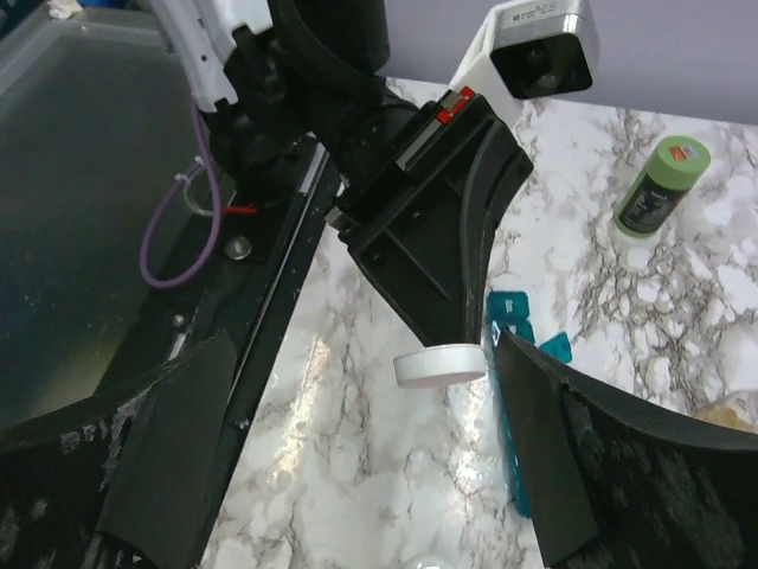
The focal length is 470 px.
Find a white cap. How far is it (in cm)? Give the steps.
Position in the image: (438, 366)
Opposite edges: (396, 371), (484, 360)
Size in pixels = √((484 − 396)² + (371 − 360)²) = 89 px
Actual size ≈ 3.7 cm
Depth = focal length × actual size / size in pixels = 470 × 3.7 / 89 = 19.5 cm
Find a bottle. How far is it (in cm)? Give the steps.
Position in the image: (678, 162)
Opposite edges: (629, 235), (694, 138)
Size in pixels = √((694 − 629)² + (235 − 138)²) = 117 px
Actual size ≈ 11.4 cm
Depth = focal length × actual size / size in pixels = 470 × 11.4 / 117 = 45.8 cm
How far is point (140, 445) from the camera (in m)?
0.092
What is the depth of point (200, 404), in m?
0.122
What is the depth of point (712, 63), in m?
0.589
